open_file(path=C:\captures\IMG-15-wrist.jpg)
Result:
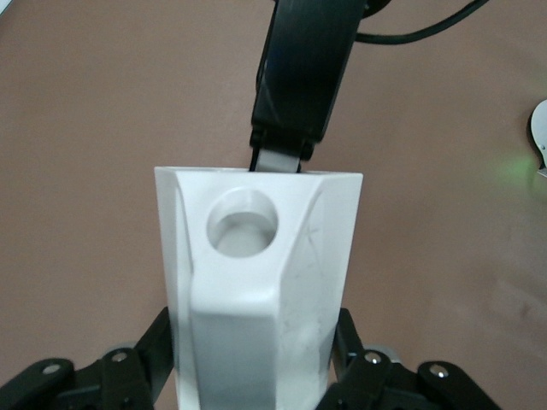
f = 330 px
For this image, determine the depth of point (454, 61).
67.3 centimeters

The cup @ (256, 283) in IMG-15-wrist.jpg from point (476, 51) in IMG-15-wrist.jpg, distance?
80.4 centimeters

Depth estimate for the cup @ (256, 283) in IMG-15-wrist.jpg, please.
10.4 centimeters

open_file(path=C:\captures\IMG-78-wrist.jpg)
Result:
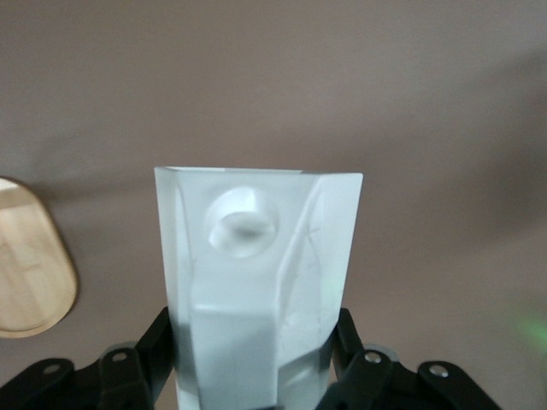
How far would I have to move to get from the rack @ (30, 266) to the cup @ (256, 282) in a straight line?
45.8 centimeters

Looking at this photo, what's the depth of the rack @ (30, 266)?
43.3 centimeters

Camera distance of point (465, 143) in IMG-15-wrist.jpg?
64.6 centimeters

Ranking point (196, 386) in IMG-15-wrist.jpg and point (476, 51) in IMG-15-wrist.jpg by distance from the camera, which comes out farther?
Point (476, 51) in IMG-15-wrist.jpg

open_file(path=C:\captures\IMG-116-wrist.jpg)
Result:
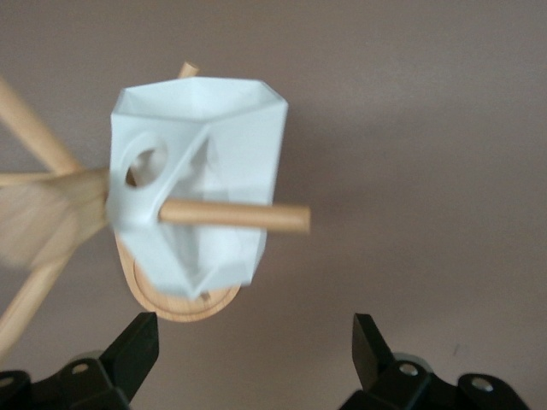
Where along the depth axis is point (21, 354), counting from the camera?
37.9 centimeters

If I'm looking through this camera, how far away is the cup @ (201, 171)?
13.2 centimeters

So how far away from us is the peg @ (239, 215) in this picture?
11.9 centimeters

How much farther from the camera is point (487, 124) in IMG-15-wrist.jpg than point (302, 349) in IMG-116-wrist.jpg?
21.4 centimeters

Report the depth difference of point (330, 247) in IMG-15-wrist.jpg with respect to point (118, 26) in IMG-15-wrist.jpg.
-43.3 centimeters

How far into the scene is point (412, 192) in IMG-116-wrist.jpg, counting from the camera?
44.0 centimeters

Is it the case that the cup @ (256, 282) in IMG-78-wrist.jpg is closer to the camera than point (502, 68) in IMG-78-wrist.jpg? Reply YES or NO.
YES

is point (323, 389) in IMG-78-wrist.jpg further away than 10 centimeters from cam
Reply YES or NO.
YES

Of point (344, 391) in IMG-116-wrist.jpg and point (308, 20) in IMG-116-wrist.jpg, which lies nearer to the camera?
Point (308, 20) in IMG-116-wrist.jpg

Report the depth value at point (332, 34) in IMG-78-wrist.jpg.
50.1 centimeters

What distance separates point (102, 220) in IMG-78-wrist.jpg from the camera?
45.6 centimeters

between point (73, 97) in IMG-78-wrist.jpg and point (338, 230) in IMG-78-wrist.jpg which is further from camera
Point (73, 97) in IMG-78-wrist.jpg

